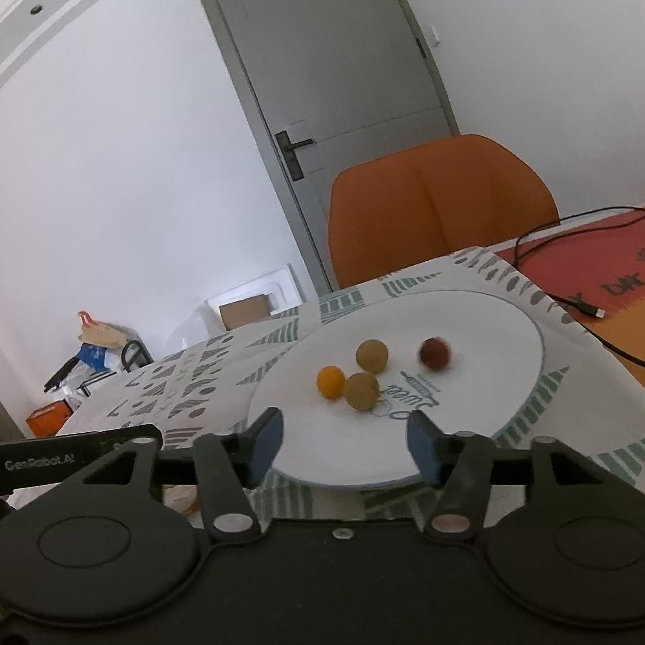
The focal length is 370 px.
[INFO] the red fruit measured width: 2.5 cm
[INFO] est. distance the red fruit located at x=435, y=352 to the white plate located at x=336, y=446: 9.9 cm
